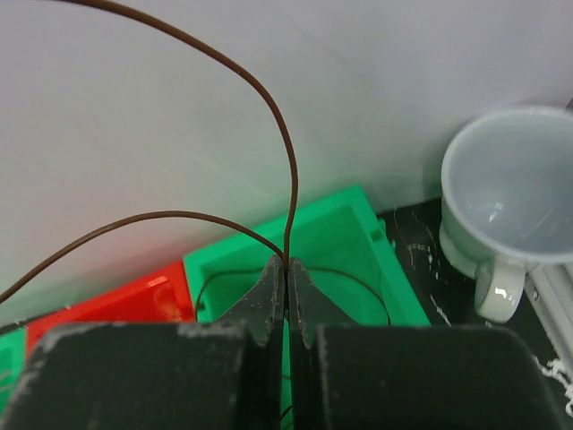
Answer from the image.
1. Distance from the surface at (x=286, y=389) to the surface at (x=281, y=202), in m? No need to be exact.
0.15m.
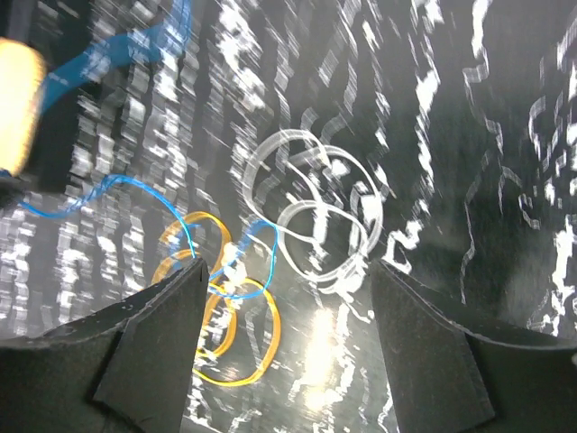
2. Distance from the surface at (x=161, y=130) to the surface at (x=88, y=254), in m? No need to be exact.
0.21m.
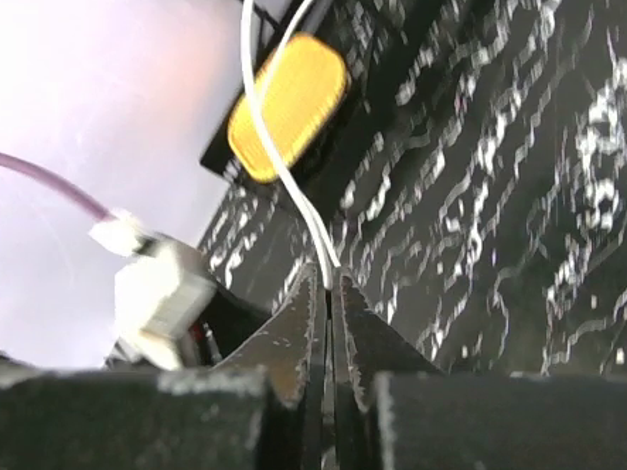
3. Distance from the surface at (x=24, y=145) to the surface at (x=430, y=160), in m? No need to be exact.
0.52m.
